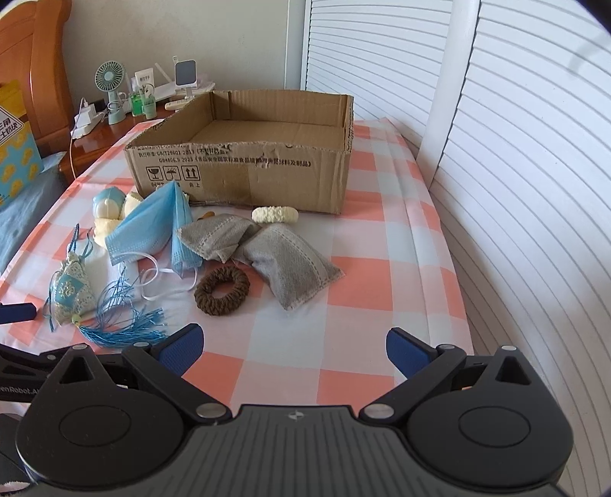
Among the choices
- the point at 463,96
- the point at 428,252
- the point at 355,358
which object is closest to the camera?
the point at 355,358

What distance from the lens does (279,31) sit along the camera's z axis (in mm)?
801

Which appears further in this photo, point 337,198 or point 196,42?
point 196,42

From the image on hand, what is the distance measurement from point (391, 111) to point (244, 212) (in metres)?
0.428

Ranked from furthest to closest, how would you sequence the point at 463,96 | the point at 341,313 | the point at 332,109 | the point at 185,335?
the point at 332,109, the point at 463,96, the point at 341,313, the point at 185,335

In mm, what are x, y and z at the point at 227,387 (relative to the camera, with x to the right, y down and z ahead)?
(-47, 88, 182)

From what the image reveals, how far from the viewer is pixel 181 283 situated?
242mm

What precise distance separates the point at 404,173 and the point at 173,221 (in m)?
0.313

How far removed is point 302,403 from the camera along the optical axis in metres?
0.175

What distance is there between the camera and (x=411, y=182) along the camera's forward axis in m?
0.357

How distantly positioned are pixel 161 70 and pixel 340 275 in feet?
3.296

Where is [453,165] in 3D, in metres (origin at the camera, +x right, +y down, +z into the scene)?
(0.235, -0.142, 0.355)

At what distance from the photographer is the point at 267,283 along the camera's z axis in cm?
24.5

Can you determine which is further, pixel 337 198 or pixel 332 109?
pixel 332 109

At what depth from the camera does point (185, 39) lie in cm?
72.7

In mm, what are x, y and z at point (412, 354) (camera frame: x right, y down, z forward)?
(47, 36, 101)

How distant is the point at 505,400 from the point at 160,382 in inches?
3.49

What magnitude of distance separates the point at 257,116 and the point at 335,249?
12.94 inches

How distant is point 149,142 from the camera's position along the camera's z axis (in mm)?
311

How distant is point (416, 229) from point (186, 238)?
23.7 cm

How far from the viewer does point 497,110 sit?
0.806ft

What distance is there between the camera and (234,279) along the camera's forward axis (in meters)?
0.237

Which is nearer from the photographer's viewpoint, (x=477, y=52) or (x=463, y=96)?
(x=477, y=52)
